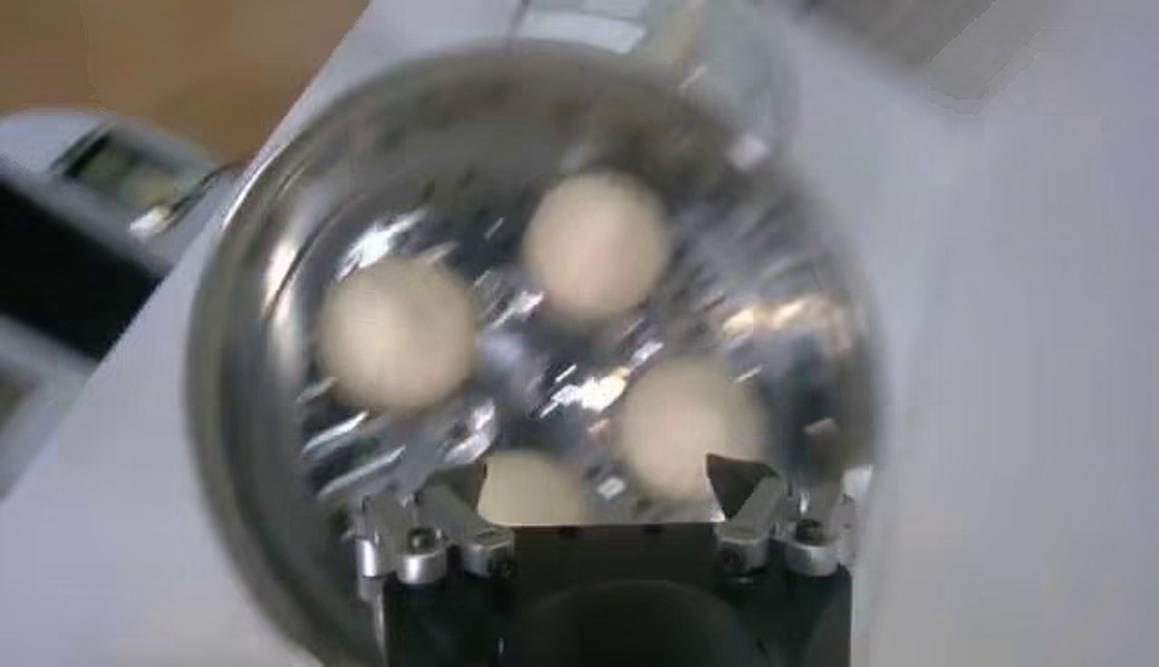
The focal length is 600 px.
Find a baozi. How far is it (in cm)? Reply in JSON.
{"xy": [596, 245], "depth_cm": 31.1}
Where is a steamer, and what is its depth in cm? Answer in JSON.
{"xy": [218, 365], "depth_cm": 22.8}
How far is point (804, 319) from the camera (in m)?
0.313
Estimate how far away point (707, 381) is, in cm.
29.6
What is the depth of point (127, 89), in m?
1.037
